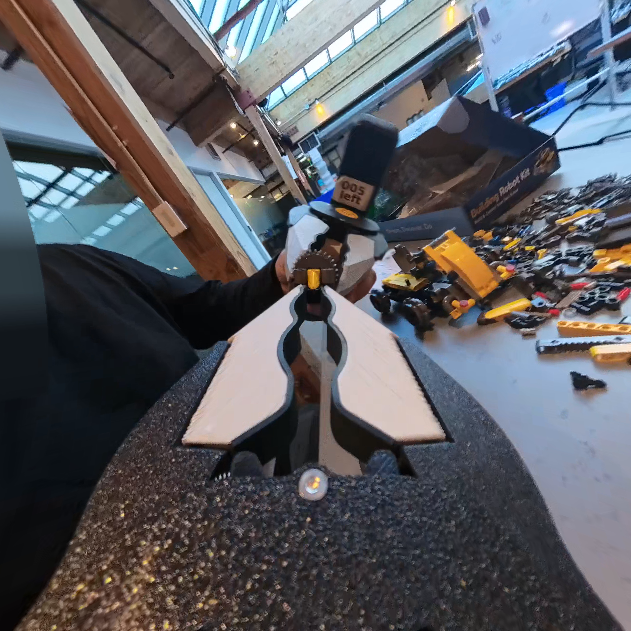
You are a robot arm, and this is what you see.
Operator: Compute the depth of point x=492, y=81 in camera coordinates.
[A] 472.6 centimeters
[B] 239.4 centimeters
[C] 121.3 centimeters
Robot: [B]
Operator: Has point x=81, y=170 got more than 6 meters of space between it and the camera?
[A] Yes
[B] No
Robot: [B]
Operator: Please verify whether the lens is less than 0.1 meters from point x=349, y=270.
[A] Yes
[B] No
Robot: [B]
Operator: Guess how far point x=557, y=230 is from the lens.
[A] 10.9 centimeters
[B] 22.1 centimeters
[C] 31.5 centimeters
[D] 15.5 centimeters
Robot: [C]
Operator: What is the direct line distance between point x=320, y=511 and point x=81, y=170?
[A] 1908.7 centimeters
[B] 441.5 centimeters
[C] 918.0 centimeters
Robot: [B]
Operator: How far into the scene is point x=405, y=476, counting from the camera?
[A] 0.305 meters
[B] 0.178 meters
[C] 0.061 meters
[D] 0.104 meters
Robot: [C]
